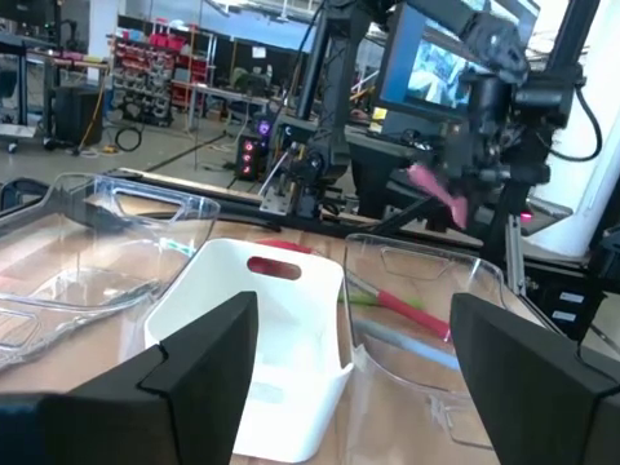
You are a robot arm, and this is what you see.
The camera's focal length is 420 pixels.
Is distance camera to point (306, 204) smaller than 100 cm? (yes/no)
Yes
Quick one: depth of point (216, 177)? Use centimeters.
294 cm from the camera.
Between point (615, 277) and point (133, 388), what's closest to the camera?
Point (133, 388) is closer to the camera.
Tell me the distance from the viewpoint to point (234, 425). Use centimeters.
It's roughly 9 cm from the lens.
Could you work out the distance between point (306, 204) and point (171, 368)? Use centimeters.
68 cm
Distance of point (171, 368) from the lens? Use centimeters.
7 cm.
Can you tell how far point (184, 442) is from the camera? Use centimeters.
6 cm or so.
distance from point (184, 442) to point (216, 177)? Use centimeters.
They're about 298 cm apart.
